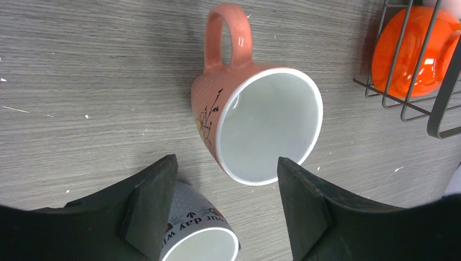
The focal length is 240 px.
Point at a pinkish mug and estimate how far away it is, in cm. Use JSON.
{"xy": [256, 100], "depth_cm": 22.1}
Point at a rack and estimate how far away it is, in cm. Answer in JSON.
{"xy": [441, 108], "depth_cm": 22.4}
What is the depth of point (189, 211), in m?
0.19
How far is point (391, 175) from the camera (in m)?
0.46
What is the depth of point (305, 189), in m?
0.09
